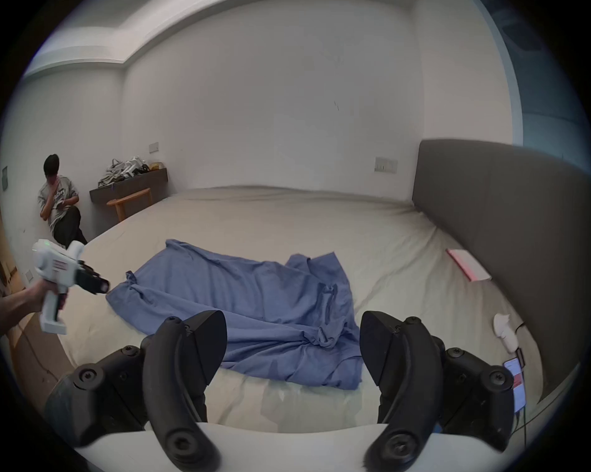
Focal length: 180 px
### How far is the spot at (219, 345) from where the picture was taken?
8.9 cm.

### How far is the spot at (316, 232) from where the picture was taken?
69.7 cm.

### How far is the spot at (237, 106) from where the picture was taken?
108.6 cm.

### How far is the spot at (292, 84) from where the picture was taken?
96.6 cm.

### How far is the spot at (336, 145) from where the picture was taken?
114.0 cm.

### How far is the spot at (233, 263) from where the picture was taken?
49.7 cm.

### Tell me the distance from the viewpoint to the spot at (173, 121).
117.3 cm.

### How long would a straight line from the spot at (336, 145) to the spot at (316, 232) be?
80.4 cm.

